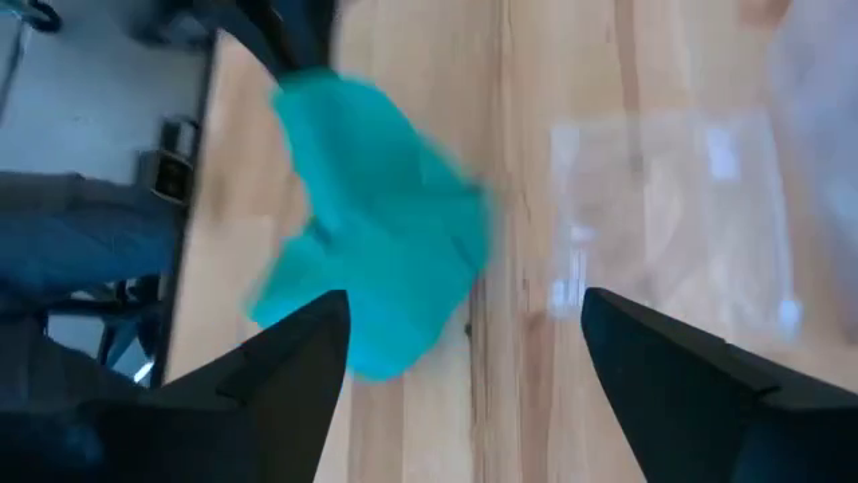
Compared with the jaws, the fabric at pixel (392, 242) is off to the left.
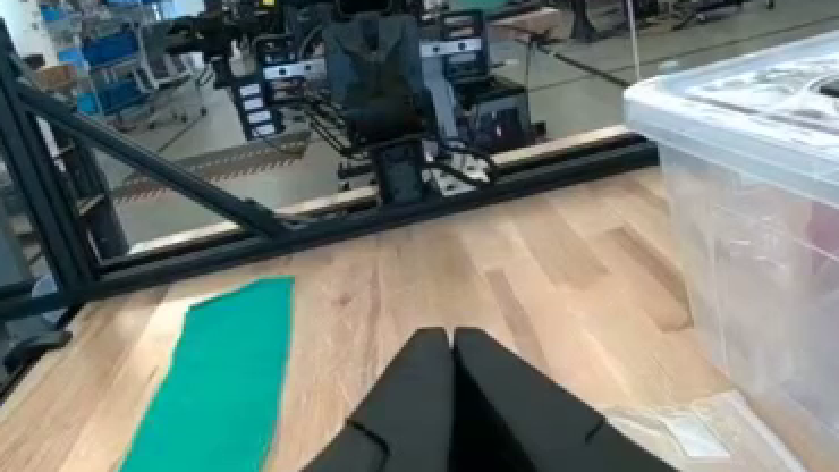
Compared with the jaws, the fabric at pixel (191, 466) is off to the left.
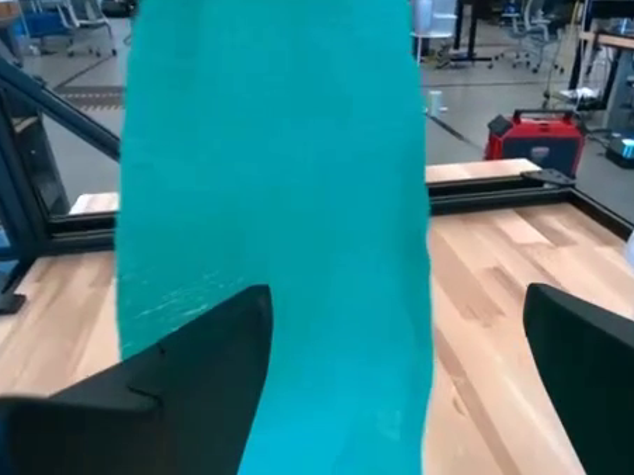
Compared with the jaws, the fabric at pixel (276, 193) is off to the left.
